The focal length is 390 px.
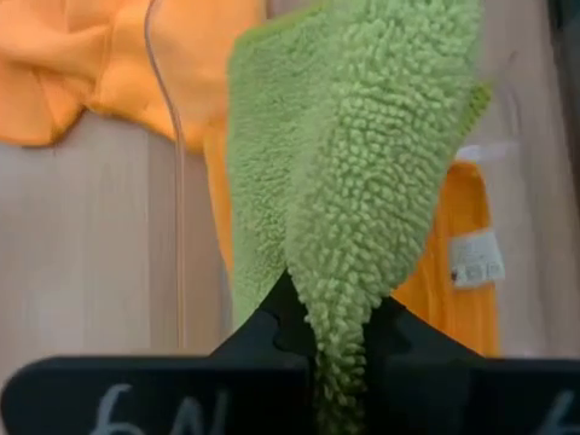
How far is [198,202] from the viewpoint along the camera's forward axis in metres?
0.245

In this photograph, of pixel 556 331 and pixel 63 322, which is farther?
pixel 63 322

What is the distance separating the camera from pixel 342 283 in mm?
77

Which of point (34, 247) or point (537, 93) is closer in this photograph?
point (537, 93)

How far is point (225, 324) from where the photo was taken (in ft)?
0.759

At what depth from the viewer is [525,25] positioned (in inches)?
8.78

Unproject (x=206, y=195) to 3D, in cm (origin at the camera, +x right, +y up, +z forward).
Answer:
(-5.3, 1.4, 24.4)

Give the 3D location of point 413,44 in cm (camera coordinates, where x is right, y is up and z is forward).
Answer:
(2.5, 3.5, 8.0)

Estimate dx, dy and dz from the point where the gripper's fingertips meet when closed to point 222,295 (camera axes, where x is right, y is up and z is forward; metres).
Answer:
(-0.047, -0.028, 0.125)

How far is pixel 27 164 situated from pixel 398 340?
0.299 m

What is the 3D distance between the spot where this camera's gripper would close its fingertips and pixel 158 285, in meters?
0.162

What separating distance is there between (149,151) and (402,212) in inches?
8.45

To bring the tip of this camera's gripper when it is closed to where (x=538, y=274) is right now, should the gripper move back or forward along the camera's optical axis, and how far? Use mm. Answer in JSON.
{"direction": "forward", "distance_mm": 95}

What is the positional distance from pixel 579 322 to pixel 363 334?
18.6 cm

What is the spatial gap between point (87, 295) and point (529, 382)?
26.7cm

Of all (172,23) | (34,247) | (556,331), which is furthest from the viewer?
(34,247)

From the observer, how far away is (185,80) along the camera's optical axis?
23.5cm

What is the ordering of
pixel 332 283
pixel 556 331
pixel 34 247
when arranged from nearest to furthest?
pixel 332 283
pixel 556 331
pixel 34 247

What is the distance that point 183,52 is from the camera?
0.233 meters

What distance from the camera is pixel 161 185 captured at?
9.89 inches

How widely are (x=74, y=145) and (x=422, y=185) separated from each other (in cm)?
26.1

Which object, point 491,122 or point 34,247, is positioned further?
point 34,247

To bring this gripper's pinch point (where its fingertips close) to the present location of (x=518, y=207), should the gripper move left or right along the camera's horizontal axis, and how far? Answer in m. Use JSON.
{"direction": "right", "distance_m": 0.114}

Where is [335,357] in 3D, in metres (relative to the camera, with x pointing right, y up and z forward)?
(0.008, -0.026, 0.072)

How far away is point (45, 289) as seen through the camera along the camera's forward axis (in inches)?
10.13

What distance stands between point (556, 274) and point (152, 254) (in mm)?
227

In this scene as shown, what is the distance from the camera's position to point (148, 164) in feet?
0.836
